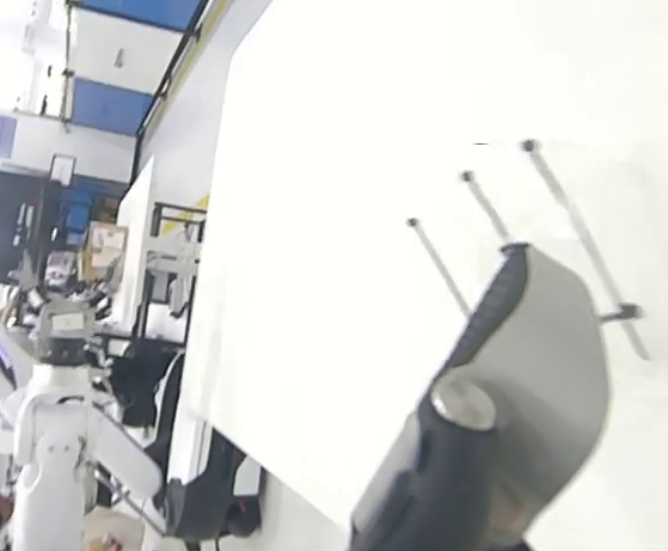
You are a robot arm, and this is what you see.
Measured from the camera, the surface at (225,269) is 74.0 cm away.
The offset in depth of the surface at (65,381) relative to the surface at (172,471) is -134.4 cm.
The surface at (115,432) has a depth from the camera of 189.4 cm.
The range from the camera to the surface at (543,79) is 32.9 cm.
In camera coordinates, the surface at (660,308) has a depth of 25.9 cm.
